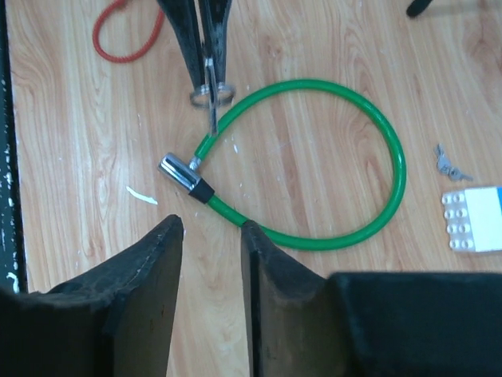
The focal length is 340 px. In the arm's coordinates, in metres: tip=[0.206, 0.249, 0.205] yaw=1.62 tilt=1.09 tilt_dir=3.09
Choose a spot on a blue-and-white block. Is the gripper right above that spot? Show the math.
Blue-and-white block: at (480, 208)
Where the gripper would land: (183, 240)
Error right in the picture: about 0.303 m
Error up in the picture: about 0.030 m
Picture right, in the arm's axes = (cos(yaw), sin(yaw)) = (cos(1.62), sin(1.62)) = (-0.049, 0.999)
Picture up, in the arm's axes = (-sin(yaw), cos(yaw)) = (-0.999, -0.049)
Move = error right * picture right + error up * picture up = 0.303 * (-0.049, 0.999) + 0.030 * (-0.999, -0.049) = (-0.045, 0.301) m
Target = tip + move = (0.206, 0.249) + (-0.045, 0.301) = (0.161, 0.550) m
Length of the move = sqrt((-0.045)^2 + 0.301^2) = 0.304 m
Lined up (within 0.02 m)? 0.304 >= 0.02, so no
